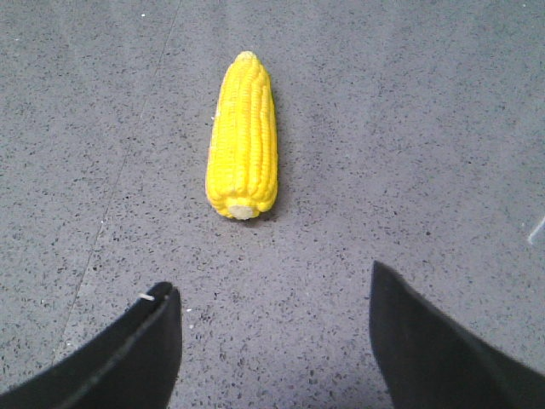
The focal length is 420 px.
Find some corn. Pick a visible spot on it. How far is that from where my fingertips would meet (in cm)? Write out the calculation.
Where the fingertips would meet: pixel (280, 309), depth ≈ 11.7 cm
Corn: pixel (243, 155), depth ≈ 28.7 cm
Forward = object depth − fingertip depth = 28.7 − 11.7 = 17.0 cm
Right of the fingertips ≈ -2.1 cm
Down from the fingertips ≈ -5.9 cm
Total distance = √(forward² + right² + down²) = √(17.0² + (-2.1)² + (-5.9)²) = 18.1 cm
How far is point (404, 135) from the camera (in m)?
0.371
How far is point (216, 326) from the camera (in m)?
0.259
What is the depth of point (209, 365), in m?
0.245
